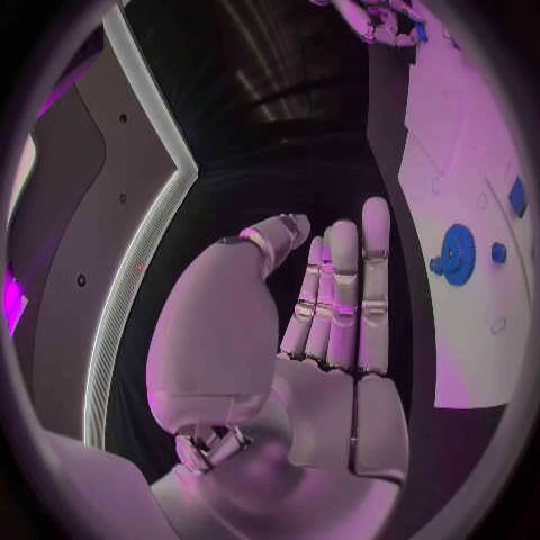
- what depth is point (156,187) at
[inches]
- 49.5 inches
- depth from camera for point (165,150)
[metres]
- 1.348 metres
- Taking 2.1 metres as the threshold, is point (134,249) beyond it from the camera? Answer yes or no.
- no
